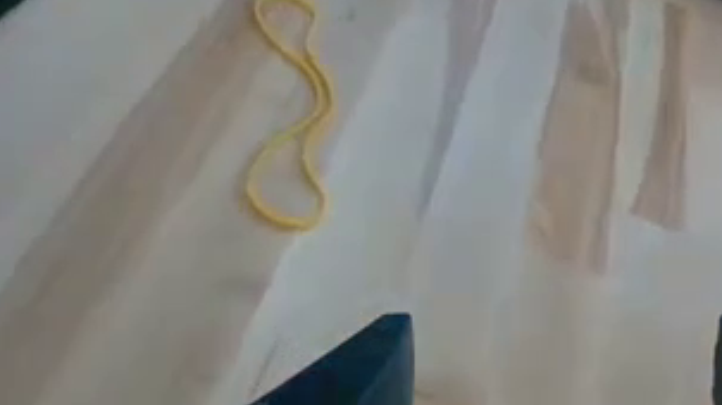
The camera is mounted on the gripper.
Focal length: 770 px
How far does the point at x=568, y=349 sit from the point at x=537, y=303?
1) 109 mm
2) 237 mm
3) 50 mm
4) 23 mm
4
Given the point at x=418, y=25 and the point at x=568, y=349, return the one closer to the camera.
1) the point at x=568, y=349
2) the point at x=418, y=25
1
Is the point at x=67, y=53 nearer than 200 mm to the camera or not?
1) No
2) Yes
1
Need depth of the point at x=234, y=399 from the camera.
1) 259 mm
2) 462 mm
1
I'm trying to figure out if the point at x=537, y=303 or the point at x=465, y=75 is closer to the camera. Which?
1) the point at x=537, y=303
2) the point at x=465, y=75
1
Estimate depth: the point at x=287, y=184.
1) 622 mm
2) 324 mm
2
